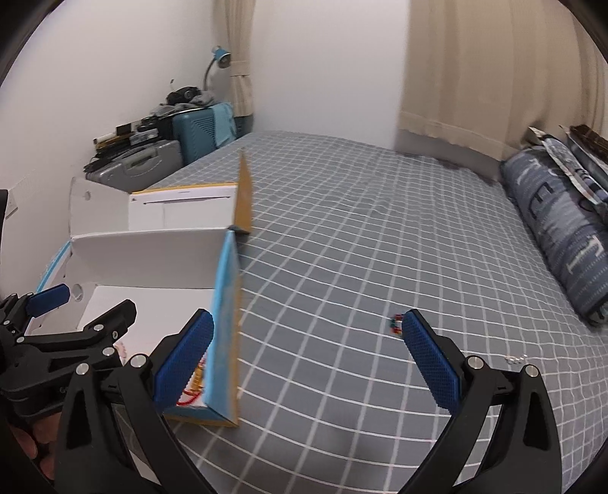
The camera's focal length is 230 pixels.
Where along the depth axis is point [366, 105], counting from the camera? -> Point [366, 105] sits about 98.9 centimeters away.
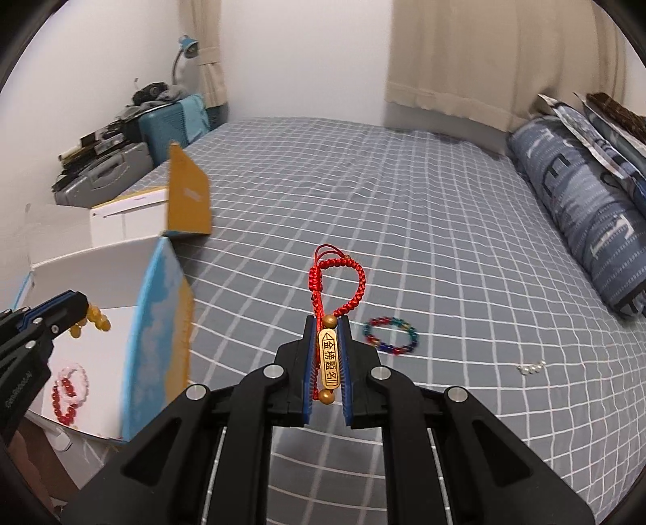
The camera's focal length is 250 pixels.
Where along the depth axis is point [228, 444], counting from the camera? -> Point [228, 444] sits about 4.3 centimeters away.
